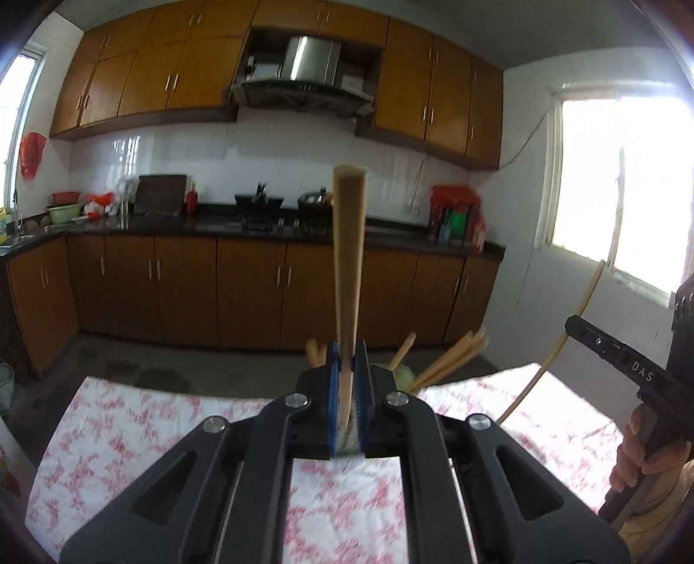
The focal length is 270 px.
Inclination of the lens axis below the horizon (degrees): 18
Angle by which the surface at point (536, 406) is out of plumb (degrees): 90
